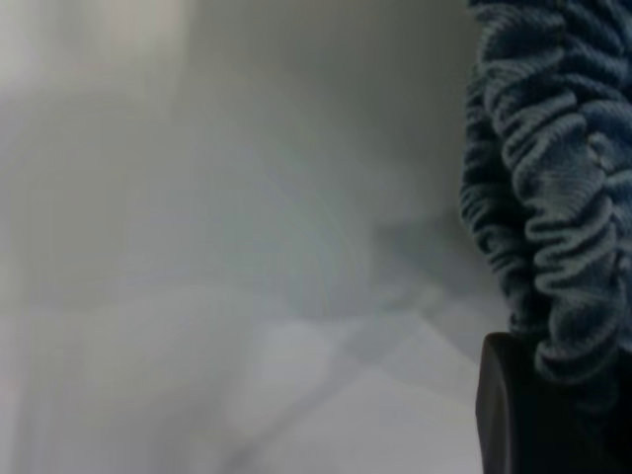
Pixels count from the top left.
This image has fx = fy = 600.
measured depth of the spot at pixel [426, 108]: 15.4 cm.
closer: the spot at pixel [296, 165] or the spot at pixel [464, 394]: The spot at pixel [296, 165].
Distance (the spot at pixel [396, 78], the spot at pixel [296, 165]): 3.3 cm.
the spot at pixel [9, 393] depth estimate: 16.8 cm.
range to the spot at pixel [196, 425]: 18.8 cm.
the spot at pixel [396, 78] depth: 14.9 cm.
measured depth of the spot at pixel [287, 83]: 14.4 cm.
